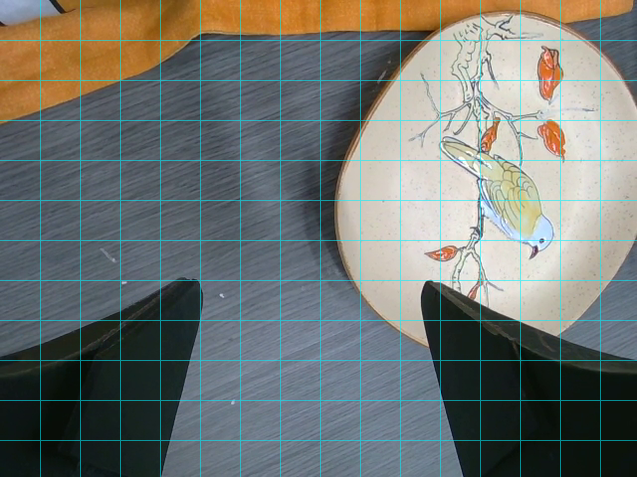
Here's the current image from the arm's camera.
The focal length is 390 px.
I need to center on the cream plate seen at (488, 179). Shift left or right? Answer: right
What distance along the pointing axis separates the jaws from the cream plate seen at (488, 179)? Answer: 102 mm
